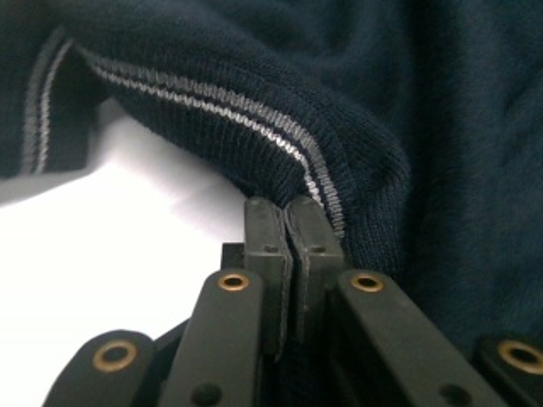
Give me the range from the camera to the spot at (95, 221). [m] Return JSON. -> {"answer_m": 0.12}
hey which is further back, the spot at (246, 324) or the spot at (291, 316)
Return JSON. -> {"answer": "spot at (291, 316)"}
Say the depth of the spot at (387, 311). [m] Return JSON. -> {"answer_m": 0.07}
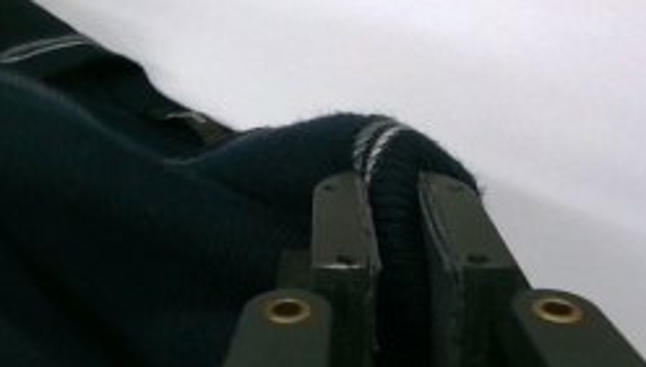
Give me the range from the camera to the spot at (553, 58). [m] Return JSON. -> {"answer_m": 0.32}
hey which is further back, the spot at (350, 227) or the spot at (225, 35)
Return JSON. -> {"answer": "spot at (225, 35)"}
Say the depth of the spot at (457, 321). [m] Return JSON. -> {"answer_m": 0.08}
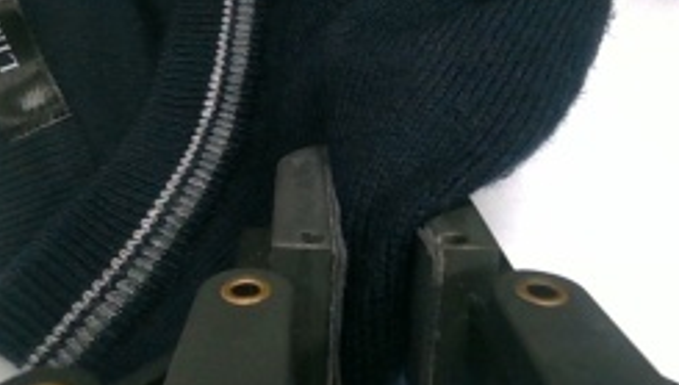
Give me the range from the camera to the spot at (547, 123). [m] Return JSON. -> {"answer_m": 0.10}
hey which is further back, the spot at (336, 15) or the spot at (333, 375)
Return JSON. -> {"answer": "spot at (336, 15)"}
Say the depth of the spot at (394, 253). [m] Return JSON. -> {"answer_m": 0.09}
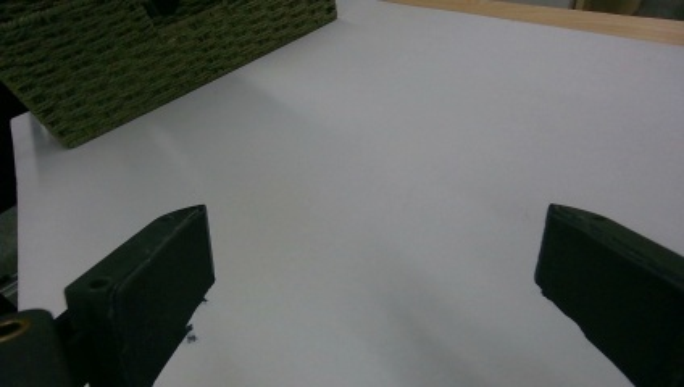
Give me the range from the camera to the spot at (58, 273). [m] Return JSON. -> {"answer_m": 0.24}
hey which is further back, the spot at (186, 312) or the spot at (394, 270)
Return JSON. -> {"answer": "spot at (394, 270)"}
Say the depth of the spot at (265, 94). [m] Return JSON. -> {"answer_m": 0.37}
